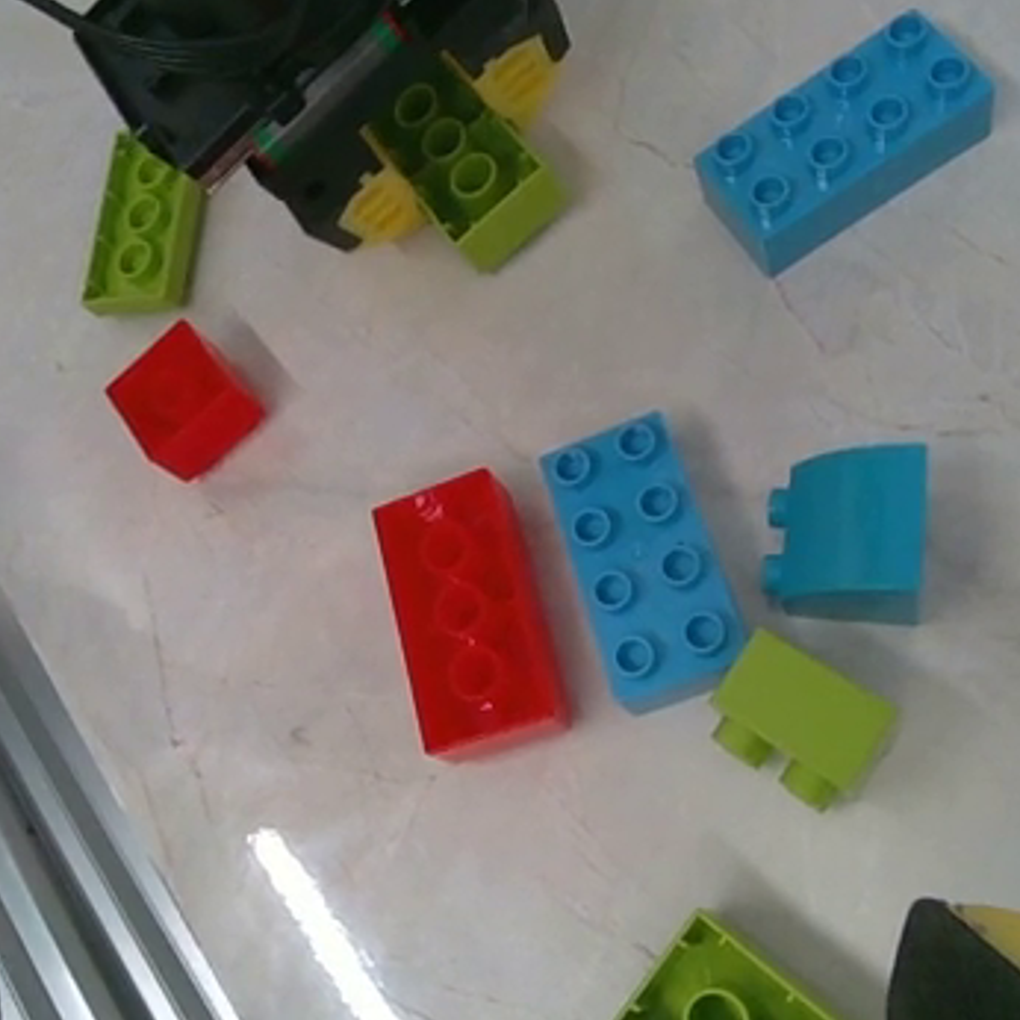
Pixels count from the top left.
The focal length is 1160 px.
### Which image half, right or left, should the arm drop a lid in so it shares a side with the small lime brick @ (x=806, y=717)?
right

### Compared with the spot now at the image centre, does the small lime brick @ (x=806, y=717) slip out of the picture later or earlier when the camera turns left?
earlier

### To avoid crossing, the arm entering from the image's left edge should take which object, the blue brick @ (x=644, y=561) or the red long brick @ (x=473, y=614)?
the red long brick

